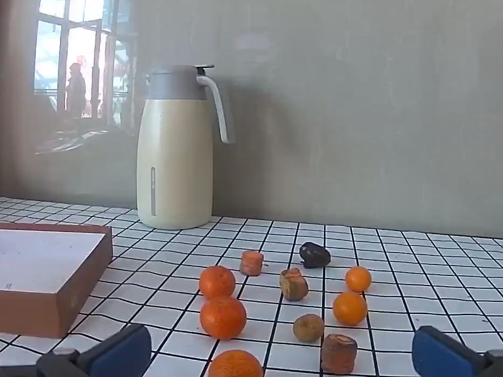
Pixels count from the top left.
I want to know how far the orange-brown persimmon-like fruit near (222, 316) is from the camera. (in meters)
0.351m
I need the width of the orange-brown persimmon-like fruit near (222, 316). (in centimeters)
4.2cm
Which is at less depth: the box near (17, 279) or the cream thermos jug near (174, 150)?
The box
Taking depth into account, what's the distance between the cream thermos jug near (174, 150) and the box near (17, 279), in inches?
12.7in
